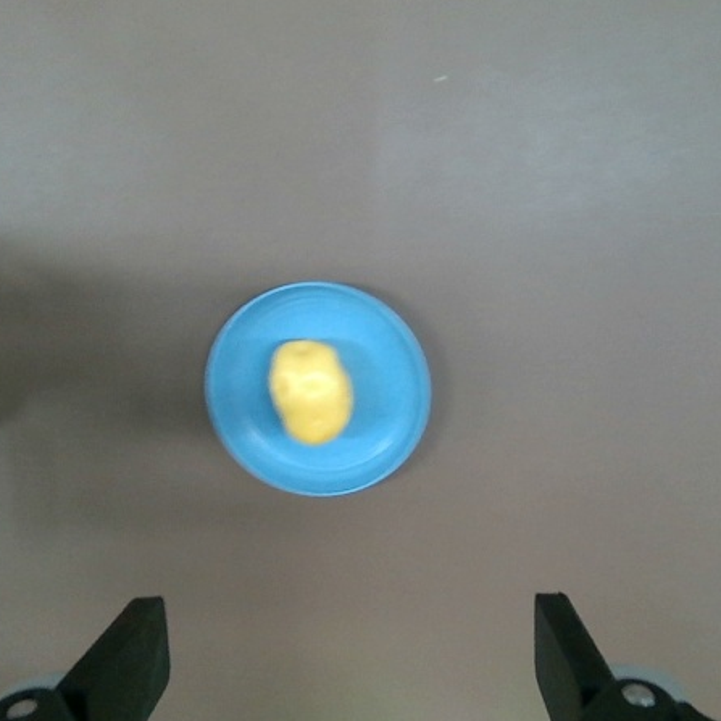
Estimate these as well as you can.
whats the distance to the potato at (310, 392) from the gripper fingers Roughly 14.3 inches.
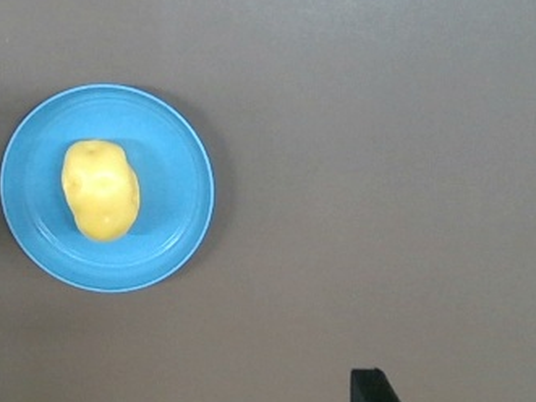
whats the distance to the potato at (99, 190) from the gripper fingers Roughly 15.2 inches.
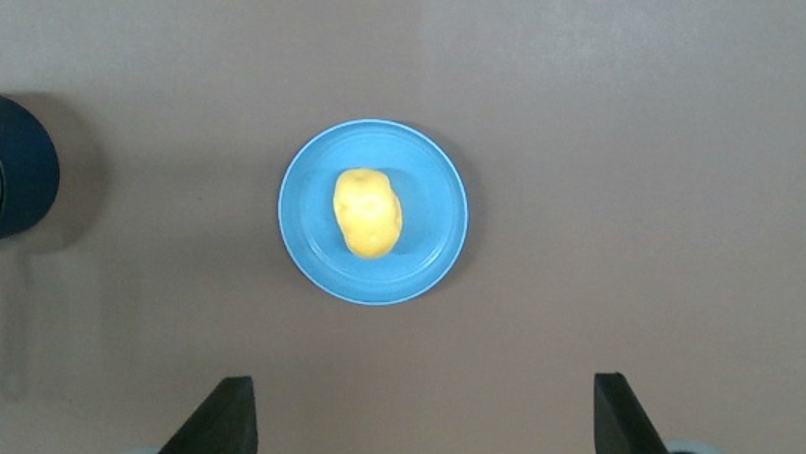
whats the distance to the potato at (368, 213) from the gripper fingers Roughly 16.0 inches.
